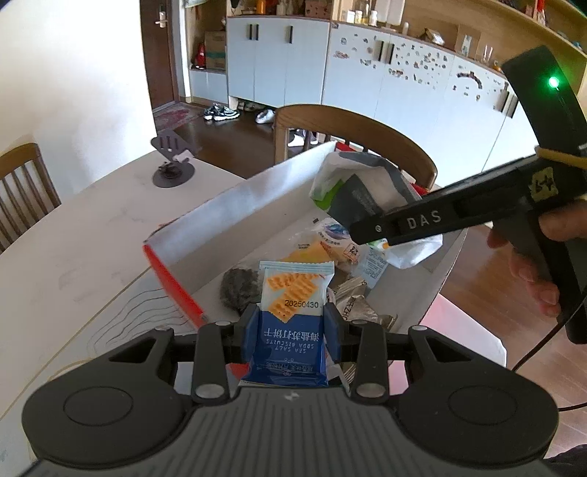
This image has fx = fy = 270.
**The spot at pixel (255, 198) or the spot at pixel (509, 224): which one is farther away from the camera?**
spot at pixel (255, 198)

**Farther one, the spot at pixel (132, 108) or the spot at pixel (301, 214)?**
spot at pixel (132, 108)

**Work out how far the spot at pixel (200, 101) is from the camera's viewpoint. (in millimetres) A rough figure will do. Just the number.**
2552

